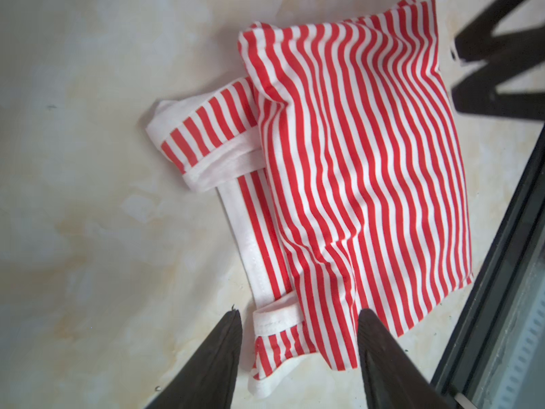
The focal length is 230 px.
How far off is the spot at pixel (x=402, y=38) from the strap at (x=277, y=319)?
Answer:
20.2 cm
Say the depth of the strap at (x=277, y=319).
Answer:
16.4 cm
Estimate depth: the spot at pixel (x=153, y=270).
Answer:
15.3 cm
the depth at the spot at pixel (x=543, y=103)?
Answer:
8.3 cm
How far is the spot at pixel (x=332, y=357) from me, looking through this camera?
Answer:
14.9 cm
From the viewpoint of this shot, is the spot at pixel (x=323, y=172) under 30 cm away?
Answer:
yes
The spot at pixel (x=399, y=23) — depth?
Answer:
14.4 cm
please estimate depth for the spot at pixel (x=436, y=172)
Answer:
16.4 cm
